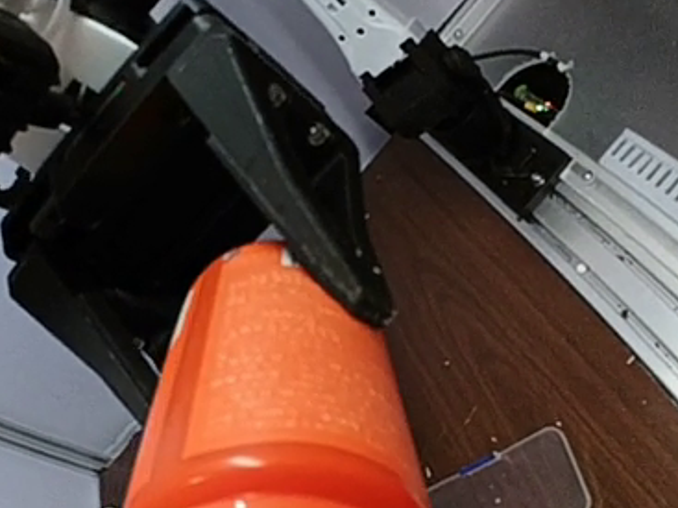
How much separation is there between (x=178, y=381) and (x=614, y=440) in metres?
0.365

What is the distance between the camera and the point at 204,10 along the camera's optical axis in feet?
0.526

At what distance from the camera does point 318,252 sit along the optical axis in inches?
5.20

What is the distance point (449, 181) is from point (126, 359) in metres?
0.511

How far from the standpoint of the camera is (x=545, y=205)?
1.688ft

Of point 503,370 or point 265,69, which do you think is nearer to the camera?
point 265,69

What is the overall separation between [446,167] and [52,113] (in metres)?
0.514

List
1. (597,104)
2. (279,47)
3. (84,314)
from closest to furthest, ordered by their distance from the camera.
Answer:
(84,314) → (597,104) → (279,47)

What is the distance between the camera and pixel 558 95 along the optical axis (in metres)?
0.555

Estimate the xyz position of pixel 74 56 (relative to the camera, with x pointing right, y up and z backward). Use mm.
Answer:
(-73, 56, -157)

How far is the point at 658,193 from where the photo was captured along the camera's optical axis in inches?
17.18

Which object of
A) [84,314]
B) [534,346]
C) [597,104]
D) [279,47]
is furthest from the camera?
[279,47]

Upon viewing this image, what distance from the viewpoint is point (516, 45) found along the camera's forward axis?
62.8 cm

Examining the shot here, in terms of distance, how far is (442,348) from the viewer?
0.533m

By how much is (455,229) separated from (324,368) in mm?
499

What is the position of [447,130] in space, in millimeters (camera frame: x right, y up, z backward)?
(97, 108, -537)

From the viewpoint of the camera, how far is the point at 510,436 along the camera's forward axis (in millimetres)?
443

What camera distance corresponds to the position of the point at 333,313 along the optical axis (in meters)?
0.123

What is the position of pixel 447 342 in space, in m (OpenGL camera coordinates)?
(0.095, -0.076, -0.531)

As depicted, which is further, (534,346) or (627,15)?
(627,15)

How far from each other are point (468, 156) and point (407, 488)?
52.1 centimetres

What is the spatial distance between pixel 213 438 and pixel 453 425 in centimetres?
43.1

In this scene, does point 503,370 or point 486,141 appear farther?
point 486,141
